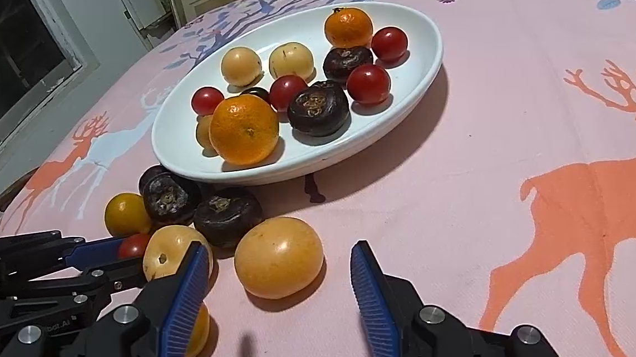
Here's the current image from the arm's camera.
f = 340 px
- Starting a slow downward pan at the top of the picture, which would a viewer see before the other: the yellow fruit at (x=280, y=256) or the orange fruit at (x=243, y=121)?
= the orange fruit
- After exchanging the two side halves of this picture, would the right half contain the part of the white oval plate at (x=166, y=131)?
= yes
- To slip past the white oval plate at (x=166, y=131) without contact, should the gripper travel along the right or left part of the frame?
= right
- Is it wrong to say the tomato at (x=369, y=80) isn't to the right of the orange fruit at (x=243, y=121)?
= yes
